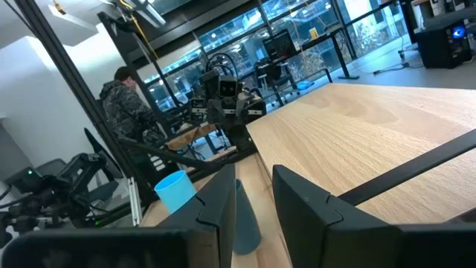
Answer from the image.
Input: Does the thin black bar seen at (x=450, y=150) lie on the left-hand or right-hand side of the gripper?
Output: Right, as far as I can tell.
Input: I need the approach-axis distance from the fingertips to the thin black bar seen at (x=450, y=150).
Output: About 5.1 centimeters along the axis.
